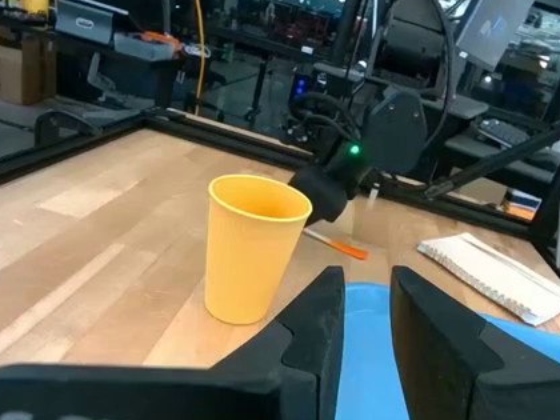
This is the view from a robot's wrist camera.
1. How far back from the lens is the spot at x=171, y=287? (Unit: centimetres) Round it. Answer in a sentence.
The spot at x=171, y=287 lies at roughly 42cm from the camera.
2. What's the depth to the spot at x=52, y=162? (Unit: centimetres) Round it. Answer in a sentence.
The camera sees the spot at x=52, y=162 at a depth of 60cm.
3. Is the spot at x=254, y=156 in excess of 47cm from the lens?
yep
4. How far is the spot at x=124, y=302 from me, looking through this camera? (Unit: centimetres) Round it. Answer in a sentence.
The spot at x=124, y=302 appears at a camera distance of 39cm.
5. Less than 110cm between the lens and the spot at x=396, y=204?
yep
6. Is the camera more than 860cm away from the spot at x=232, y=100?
nope
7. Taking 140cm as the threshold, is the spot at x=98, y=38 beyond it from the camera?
yep
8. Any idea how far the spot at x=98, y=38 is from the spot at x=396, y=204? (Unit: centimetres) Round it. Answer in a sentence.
The estimated distance from the spot at x=396, y=204 to the spot at x=98, y=38 is 189cm.
